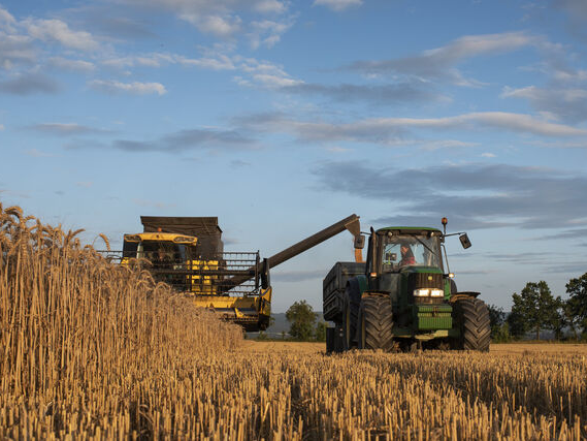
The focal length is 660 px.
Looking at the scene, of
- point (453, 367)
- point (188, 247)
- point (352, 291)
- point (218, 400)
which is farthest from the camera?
point (188, 247)

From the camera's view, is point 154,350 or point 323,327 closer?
point 154,350

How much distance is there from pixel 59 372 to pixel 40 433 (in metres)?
2.47

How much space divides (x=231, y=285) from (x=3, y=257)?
47.8ft

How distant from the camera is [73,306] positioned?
19.1 feet

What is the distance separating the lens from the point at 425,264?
1199 centimetres

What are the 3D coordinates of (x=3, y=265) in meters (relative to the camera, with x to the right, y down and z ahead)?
(-2.02, 0.32, 4.75)

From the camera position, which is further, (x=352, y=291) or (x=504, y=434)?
(x=352, y=291)

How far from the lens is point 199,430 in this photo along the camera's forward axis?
3.21m

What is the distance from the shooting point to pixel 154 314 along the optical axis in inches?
356

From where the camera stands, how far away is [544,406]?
4.70m

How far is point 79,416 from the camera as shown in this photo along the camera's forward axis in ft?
12.7

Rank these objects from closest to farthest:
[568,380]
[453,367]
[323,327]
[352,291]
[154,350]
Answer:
[568,380] → [453,367] → [154,350] → [352,291] → [323,327]

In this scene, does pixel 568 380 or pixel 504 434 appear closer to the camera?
pixel 504 434

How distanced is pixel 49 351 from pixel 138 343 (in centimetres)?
308

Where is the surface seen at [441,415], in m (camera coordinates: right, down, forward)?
(0.82, 1.08, 3.63)

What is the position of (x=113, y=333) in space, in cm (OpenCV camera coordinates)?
(-189, 119, 712)

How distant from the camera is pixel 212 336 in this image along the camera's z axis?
14.7 m

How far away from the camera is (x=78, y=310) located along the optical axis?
5.91m

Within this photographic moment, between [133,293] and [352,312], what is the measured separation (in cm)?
549

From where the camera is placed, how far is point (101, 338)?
6.56 meters

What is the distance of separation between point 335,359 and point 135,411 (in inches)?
191

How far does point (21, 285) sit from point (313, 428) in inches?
96.4
